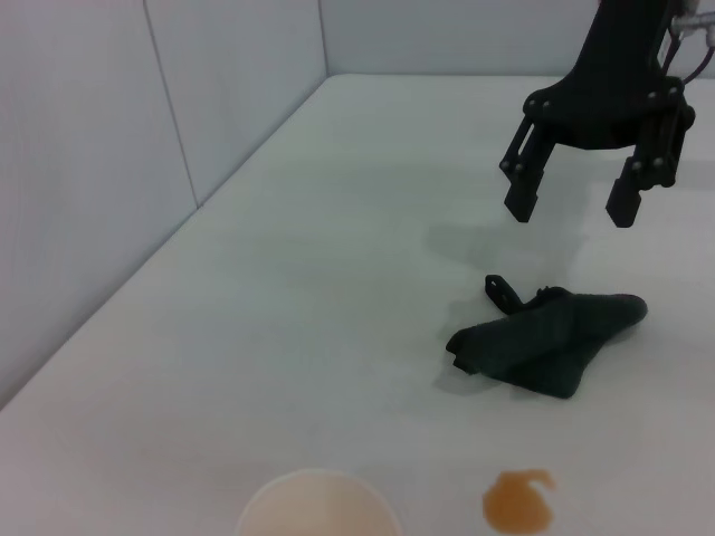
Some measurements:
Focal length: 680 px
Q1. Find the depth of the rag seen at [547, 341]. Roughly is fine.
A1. The rag seen at [547, 341] lies at roughly 45 cm from the camera.

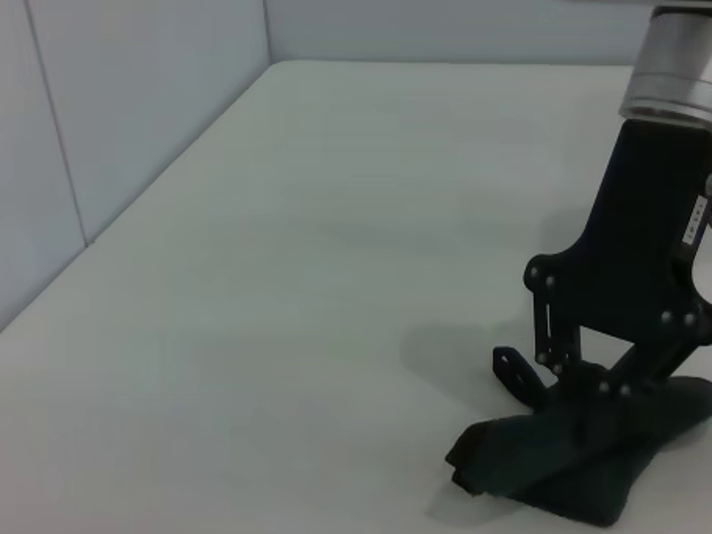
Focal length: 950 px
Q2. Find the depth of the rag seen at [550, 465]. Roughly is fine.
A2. The rag seen at [550, 465] lies at roughly 45 cm from the camera.

